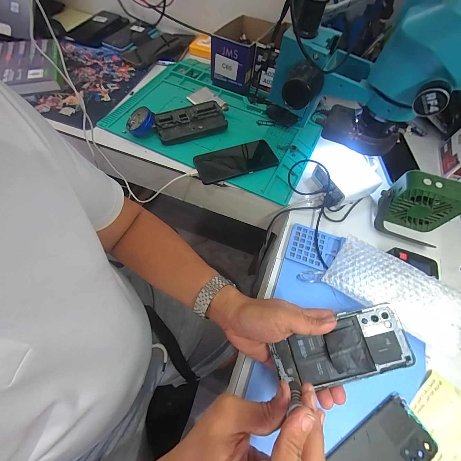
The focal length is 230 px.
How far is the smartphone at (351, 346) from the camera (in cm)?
27.8
